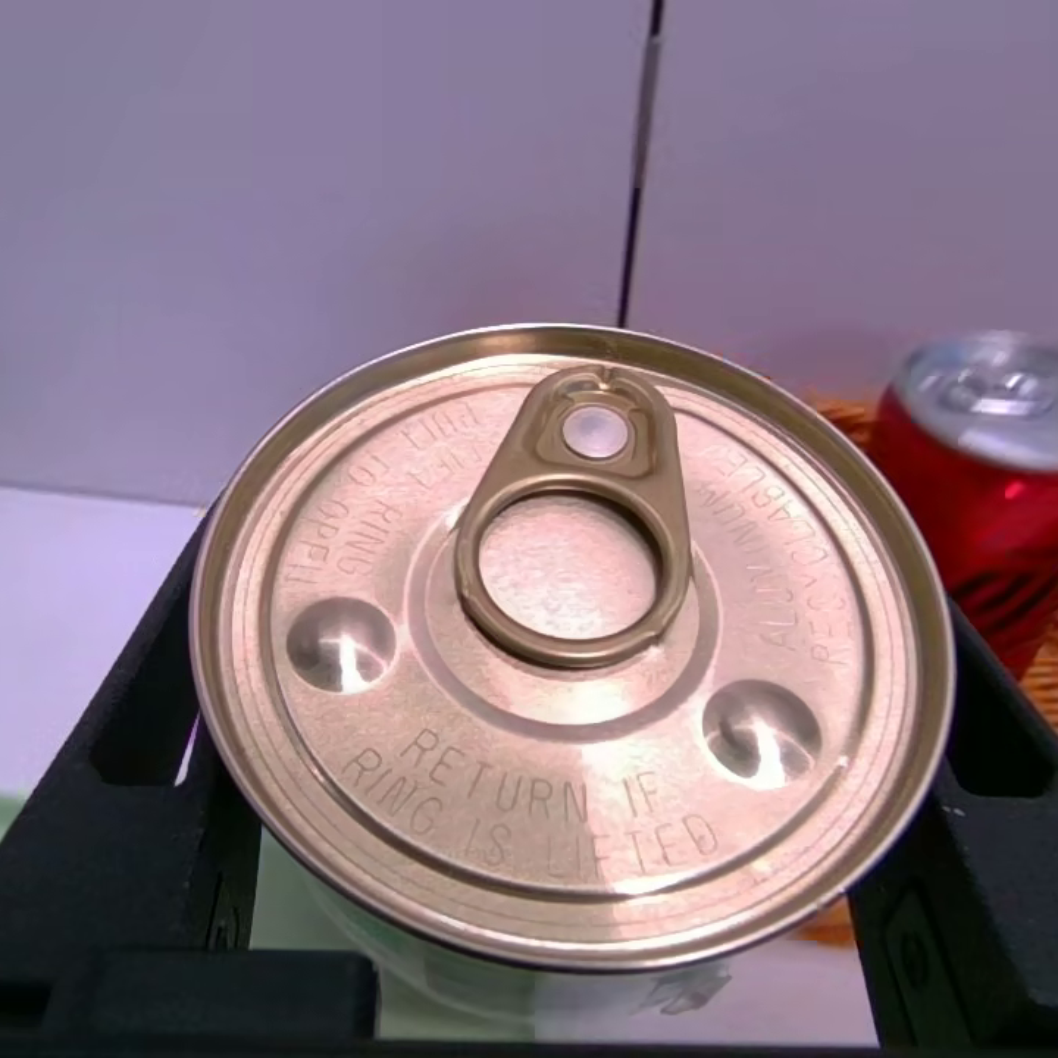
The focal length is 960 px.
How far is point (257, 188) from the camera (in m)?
0.33
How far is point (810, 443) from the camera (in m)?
0.10
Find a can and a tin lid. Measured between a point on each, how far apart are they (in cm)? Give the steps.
Can: pixel (1011, 428), depth: about 21.0 cm
Tin lid: pixel (575, 619), depth: about 8.6 cm
Gap in the image plane: about 11.8 cm
Depth gap = 21.0 - 8.6 = 12.4 cm
Distance = sqrt(gap in the image plane^2 + depth gap^2) = sqrt(11.8^2 + 12.4^2) = 17.1 cm
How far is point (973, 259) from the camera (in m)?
0.30
